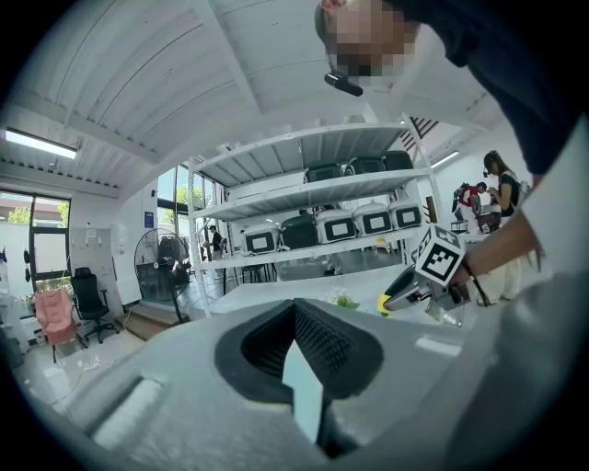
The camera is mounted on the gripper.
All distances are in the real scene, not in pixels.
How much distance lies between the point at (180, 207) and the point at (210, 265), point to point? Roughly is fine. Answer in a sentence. The vector from the point at (180, 207) to the point at (210, 265) has a length of 196in.
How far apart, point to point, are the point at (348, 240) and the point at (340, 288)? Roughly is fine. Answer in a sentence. The distance from the point at (348, 240) to the point at (340, 288) is 17in.
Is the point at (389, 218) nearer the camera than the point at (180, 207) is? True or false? true
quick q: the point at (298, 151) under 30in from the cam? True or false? false
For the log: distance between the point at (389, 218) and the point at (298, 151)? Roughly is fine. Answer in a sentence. From the point at (389, 218) to the point at (298, 151) it is 37in.
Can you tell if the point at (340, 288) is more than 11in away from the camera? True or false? true
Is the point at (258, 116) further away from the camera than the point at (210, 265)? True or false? true
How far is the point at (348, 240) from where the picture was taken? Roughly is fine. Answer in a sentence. Seen from the camera, the point at (348, 240) lies at a depth of 38in.
